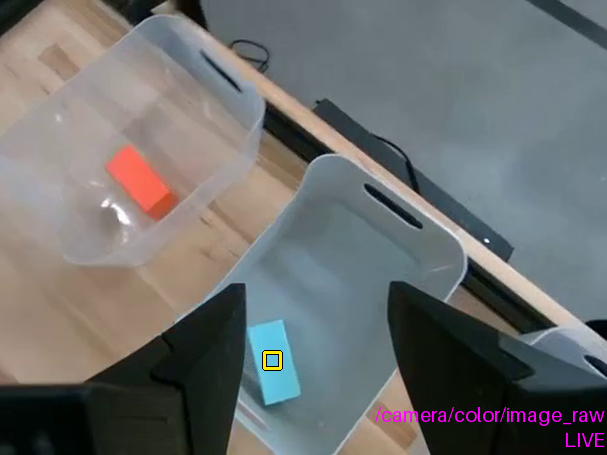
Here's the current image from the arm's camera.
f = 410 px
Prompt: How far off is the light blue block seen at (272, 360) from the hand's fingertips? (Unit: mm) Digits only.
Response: 234

